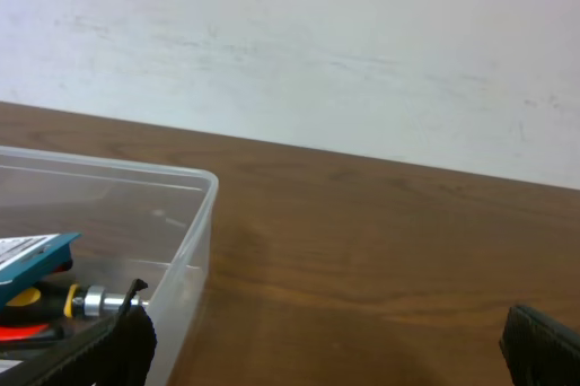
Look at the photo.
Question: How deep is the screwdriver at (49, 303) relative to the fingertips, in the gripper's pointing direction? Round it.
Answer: 5 inches from the fingertips.

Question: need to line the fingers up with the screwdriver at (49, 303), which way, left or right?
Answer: Looks like left.

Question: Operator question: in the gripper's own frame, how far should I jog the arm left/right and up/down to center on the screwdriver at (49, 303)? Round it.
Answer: Move the gripper 8 inches left and 4 inches down.

